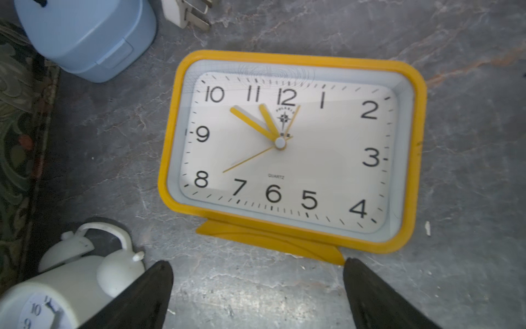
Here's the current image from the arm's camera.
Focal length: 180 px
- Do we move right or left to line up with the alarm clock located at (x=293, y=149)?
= right
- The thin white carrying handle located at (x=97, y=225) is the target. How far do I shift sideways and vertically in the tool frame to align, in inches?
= 5.4 to the left; 1.0 down
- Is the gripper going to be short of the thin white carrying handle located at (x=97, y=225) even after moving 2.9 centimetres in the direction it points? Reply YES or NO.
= YES
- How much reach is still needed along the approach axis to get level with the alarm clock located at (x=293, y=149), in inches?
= 2.7
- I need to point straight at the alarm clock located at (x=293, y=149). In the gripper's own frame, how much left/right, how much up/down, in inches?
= 1.0 to the right; 1.4 up
